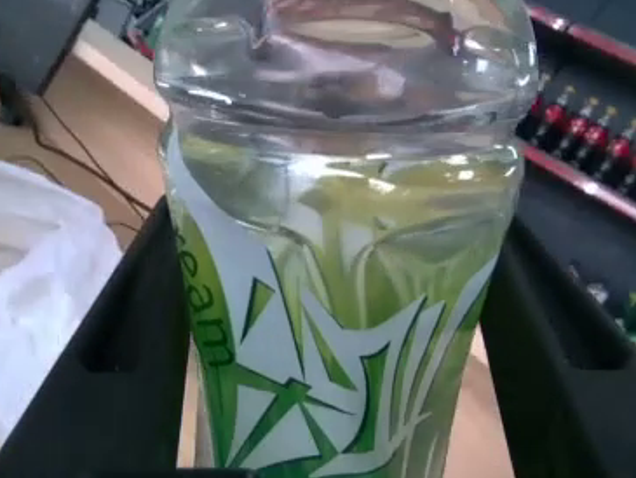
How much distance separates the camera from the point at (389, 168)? 81 mm
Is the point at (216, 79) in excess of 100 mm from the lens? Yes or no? No
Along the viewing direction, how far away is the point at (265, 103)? 80 mm
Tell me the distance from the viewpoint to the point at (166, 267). 97 mm
